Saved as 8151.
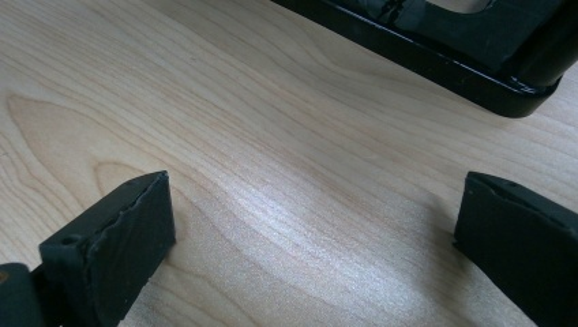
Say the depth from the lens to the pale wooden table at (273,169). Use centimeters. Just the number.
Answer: 10.6
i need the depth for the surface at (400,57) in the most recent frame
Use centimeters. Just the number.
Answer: 12.7
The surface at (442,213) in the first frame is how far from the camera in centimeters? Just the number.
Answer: 9.9
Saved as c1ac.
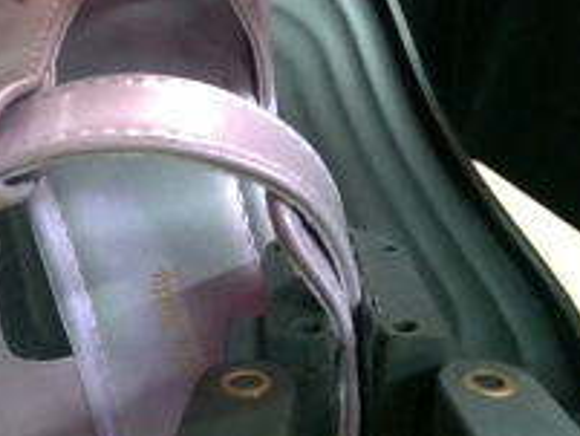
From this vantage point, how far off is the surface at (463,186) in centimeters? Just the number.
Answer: 25.4
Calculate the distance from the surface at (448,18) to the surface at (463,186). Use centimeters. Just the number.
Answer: 89.2
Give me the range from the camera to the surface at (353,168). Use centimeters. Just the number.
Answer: 24.6
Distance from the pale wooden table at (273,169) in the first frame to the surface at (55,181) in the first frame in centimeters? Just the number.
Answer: 7.7
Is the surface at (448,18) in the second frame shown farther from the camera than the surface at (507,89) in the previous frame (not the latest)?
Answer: yes
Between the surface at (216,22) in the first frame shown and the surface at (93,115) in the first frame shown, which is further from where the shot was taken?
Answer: surface at (216,22) in the first frame shown
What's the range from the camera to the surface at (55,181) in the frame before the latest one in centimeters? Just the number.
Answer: 10.3
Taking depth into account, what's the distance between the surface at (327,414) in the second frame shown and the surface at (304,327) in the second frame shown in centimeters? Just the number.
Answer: 1.2
